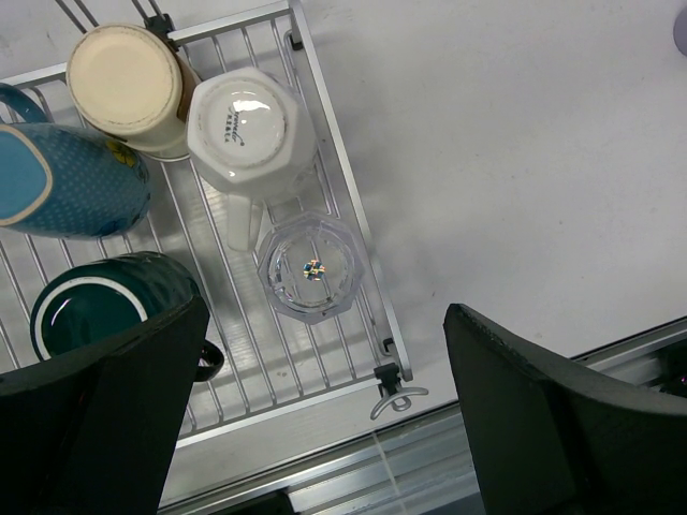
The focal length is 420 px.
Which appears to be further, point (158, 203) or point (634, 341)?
point (634, 341)

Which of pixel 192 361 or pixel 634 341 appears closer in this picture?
pixel 192 361

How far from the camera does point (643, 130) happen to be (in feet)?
1.356

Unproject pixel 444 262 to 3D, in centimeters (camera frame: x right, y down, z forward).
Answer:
(10.0, 0.2, 40.8)

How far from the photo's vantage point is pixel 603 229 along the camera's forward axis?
0.420 metres

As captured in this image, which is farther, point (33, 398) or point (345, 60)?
point (345, 60)

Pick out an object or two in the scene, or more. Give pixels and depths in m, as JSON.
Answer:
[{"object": "dish rack", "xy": [321, 355], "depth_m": 0.406}]

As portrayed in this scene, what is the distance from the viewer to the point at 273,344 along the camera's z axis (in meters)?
0.401

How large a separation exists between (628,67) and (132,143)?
452mm

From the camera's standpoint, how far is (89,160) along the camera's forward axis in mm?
259

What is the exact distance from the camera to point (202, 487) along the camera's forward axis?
1.342ft

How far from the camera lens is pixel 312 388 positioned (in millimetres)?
409

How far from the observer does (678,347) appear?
43.2cm

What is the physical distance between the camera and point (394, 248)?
403 millimetres

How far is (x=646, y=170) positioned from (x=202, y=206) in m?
0.437

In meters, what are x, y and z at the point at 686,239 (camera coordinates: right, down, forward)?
(0.356, -0.021, 0.429)

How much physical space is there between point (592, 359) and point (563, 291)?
81 millimetres

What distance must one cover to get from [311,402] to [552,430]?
28.2cm
